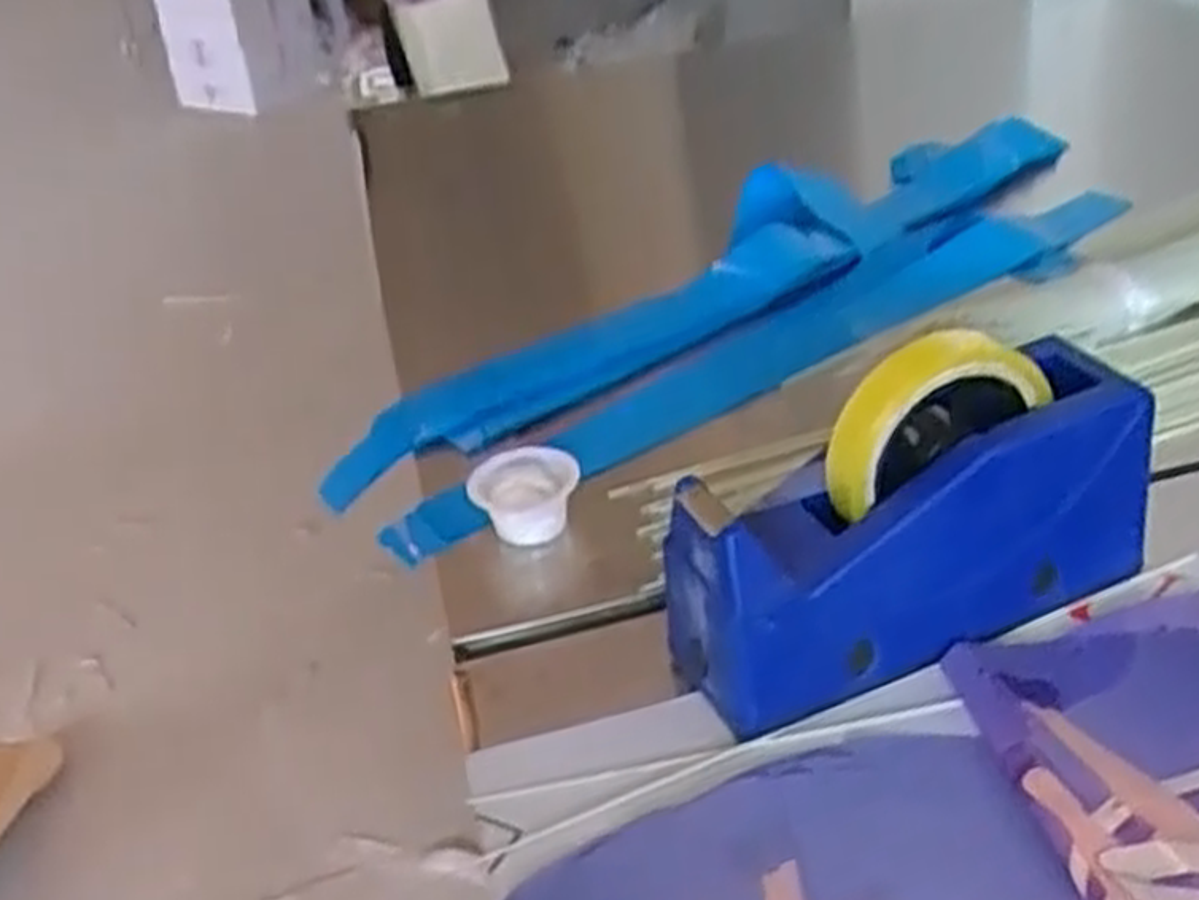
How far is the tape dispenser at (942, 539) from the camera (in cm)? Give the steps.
Endpoints: (666, 628), (1151, 440)
True size ≈ 21.3 cm
Size in the image = √((1151 - 666)² + (628 - 440)²) = 520 px
Focal length ≈ 1280 px
Distance = focal length · true size / size in the image = 1280 · 21.3 / 520 = 52.4 cm
